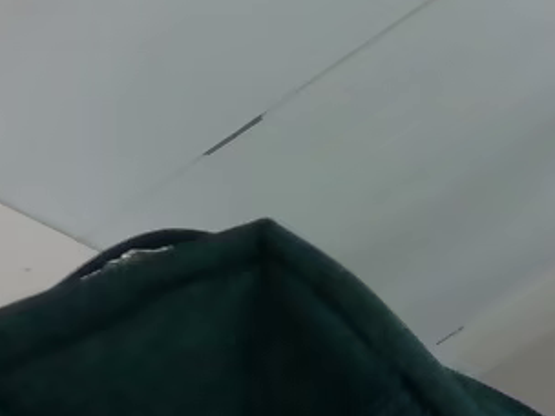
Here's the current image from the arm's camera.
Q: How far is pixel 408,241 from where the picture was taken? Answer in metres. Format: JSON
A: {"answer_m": 1.011}
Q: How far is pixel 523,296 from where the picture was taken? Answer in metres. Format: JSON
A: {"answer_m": 1.366}
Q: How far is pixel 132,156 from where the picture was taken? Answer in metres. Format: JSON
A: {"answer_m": 0.662}
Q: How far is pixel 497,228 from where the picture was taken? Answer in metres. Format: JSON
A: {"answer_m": 1.095}
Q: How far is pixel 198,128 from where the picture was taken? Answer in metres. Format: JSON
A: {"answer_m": 0.670}
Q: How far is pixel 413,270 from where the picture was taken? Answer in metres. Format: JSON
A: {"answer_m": 1.087}
